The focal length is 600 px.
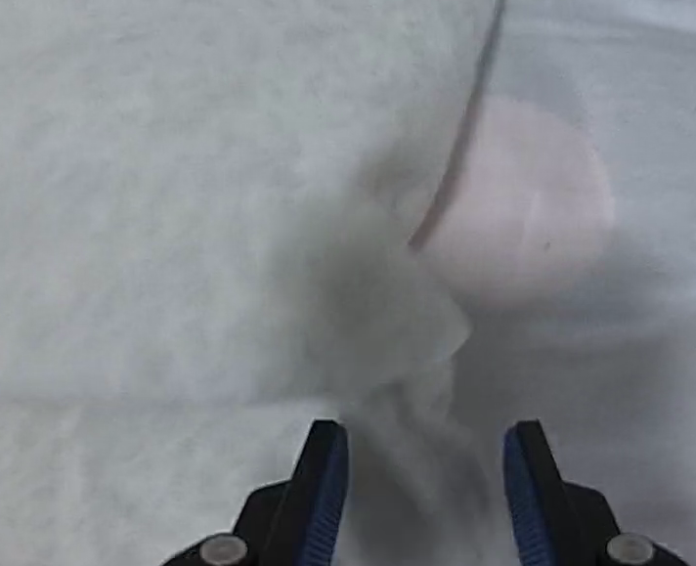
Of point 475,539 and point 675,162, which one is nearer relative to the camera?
point 475,539

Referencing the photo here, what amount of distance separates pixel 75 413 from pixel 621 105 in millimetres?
210

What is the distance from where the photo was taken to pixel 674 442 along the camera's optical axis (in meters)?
0.159

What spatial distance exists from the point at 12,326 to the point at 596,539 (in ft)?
0.560

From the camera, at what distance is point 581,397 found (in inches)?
6.50

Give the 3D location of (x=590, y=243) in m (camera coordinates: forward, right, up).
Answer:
(0.178, 0.077, 0.012)

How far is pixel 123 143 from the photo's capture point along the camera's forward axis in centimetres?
17.6

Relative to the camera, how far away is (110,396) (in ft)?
0.545

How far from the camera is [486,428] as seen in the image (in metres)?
0.164

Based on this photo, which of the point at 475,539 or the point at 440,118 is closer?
the point at 475,539

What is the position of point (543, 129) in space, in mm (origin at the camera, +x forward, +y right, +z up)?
(190, 65, 52)

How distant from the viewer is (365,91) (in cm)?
18.4

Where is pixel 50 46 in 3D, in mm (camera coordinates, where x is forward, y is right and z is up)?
(186, -111, 84)

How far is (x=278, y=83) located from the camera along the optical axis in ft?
0.593

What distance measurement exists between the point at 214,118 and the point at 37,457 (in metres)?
0.119

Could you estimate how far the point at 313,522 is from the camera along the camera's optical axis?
9.1 centimetres

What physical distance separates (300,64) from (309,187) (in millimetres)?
44

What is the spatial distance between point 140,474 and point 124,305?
49 mm

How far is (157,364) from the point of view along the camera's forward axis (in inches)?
6.53

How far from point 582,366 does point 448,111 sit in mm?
90
